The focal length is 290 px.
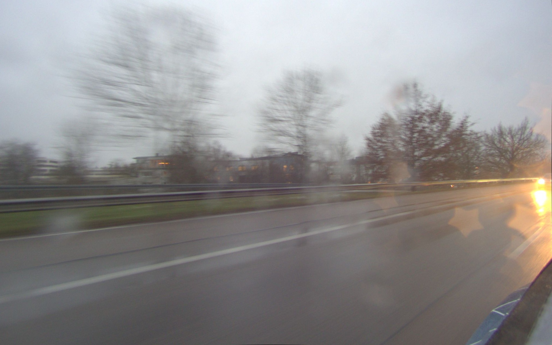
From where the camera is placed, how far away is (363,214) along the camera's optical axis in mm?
9676

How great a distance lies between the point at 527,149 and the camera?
170ft

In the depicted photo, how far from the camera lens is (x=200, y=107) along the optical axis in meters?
12.0

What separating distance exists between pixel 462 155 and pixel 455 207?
109 feet

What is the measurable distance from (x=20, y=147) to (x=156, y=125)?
63.6 m

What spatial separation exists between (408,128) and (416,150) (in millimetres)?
2465

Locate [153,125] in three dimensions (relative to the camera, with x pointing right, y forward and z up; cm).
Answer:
(-473, 1135, 168)

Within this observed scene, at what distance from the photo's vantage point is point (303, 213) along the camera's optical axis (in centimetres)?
994

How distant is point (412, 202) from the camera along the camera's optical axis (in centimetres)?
1362

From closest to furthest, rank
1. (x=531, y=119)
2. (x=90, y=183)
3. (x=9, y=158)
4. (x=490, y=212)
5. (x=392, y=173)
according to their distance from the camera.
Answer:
(x=490, y=212)
(x=90, y=183)
(x=392, y=173)
(x=9, y=158)
(x=531, y=119)

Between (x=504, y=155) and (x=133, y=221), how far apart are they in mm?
60769

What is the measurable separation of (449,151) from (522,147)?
30.8 metres

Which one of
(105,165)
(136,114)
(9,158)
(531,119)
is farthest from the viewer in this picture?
(531,119)

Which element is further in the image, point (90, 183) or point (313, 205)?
point (90, 183)

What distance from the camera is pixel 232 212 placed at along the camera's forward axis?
33.1 feet

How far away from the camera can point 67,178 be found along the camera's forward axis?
2145 centimetres

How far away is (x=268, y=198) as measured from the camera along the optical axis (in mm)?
20838

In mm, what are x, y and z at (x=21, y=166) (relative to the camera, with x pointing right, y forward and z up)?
(-43533, 49620, 478)

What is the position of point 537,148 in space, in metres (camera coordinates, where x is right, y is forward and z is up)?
(48.71, 52.45, 3.64)

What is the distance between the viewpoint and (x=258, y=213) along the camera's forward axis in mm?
9736

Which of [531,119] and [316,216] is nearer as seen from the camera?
[316,216]

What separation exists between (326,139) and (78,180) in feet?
61.4
